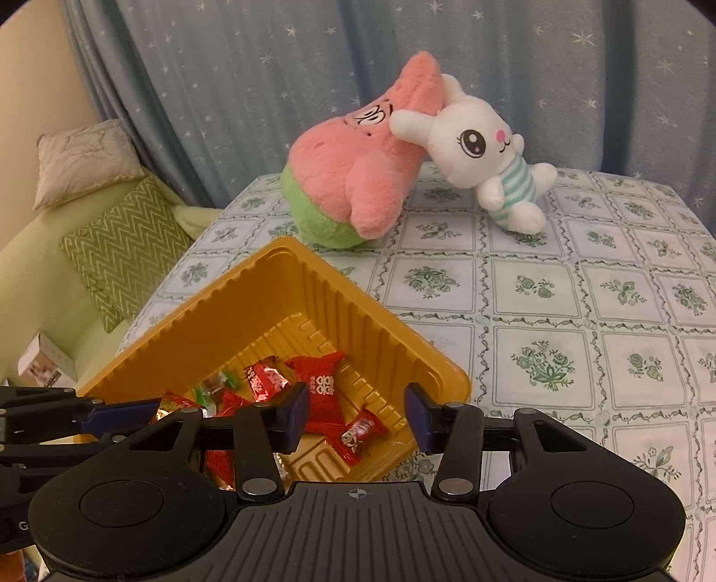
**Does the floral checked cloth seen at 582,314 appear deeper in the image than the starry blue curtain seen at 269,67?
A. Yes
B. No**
B

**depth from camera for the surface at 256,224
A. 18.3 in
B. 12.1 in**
A

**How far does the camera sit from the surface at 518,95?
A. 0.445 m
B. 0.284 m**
A

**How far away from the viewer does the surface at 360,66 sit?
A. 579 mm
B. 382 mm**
A

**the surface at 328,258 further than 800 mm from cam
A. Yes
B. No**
B

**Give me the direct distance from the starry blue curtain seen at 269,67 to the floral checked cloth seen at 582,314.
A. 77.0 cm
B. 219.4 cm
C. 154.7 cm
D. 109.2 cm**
A

